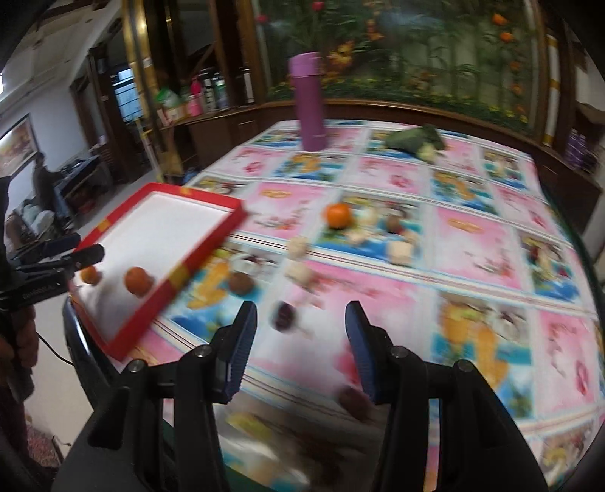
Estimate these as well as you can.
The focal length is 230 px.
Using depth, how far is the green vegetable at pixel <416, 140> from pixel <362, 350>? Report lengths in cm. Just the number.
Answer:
46.9
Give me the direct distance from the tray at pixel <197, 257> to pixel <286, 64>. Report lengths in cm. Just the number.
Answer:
148.9
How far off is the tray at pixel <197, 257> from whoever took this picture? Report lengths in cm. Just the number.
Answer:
25.6
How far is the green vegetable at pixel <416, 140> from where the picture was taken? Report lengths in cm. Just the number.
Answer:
40.2
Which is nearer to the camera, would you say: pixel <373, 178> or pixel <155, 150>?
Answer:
pixel <373, 178>
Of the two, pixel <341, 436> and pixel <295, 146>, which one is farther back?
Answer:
pixel <295, 146>
